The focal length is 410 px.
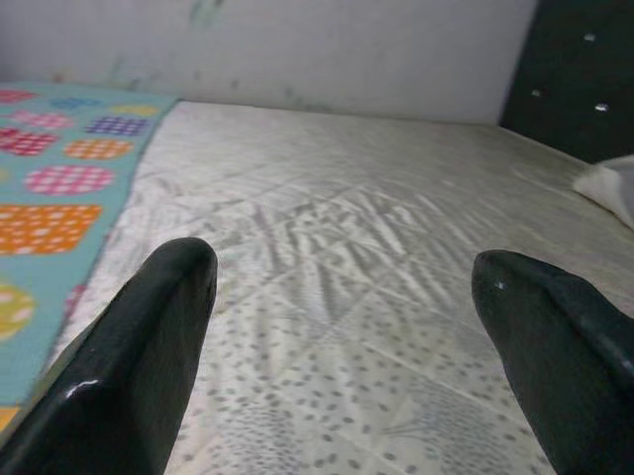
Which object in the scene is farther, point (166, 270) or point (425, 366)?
point (425, 366)

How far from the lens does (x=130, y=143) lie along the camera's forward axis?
2.750 ft

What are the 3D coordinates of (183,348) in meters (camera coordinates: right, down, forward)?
(-0.027, 0.021, 0.079)

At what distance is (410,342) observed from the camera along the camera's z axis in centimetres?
40.4

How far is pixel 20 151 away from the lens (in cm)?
72.5

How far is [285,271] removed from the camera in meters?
0.49

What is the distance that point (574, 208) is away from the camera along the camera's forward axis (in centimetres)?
84.5

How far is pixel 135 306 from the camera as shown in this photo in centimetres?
6.8

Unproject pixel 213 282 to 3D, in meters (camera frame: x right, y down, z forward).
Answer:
(-0.027, 0.011, 0.101)

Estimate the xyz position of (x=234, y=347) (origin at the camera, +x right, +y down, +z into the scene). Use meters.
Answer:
(-0.079, 0.100, 0.372)

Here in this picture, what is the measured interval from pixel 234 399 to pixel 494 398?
0.22 metres

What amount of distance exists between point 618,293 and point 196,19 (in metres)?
1.28

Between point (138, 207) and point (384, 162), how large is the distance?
22.16 inches

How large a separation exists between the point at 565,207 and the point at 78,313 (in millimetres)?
888

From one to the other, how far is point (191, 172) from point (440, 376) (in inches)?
22.73

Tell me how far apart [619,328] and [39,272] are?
1.691ft

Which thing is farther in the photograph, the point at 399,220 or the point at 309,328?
the point at 399,220

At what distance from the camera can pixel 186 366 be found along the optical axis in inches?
3.19

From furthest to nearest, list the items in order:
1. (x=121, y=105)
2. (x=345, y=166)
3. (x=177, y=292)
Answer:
1. (x=121, y=105)
2. (x=345, y=166)
3. (x=177, y=292)

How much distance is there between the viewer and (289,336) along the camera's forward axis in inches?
15.45

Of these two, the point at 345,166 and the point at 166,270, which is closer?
the point at 166,270

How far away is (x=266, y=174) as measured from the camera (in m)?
0.79

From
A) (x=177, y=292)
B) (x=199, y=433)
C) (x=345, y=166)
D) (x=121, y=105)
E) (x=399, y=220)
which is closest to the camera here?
(x=177, y=292)
